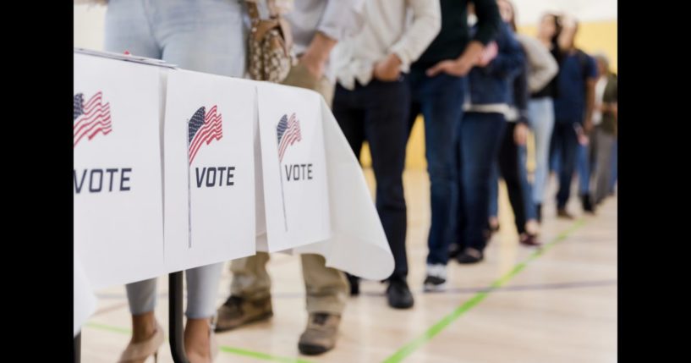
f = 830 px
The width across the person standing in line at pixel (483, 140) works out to 37 centimeters.
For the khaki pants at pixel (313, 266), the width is 42 centimeters.
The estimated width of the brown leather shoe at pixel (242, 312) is 12 centimeters.
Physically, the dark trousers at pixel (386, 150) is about 87 centimeters in length.
